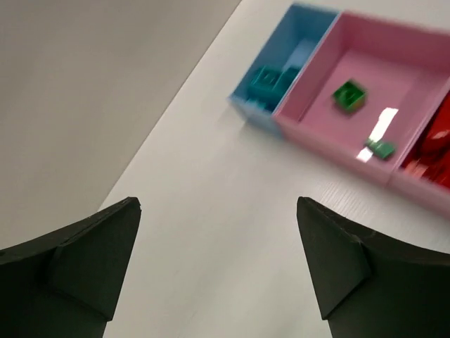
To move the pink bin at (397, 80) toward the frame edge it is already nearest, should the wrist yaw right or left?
left
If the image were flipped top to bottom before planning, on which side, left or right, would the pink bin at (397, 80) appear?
right
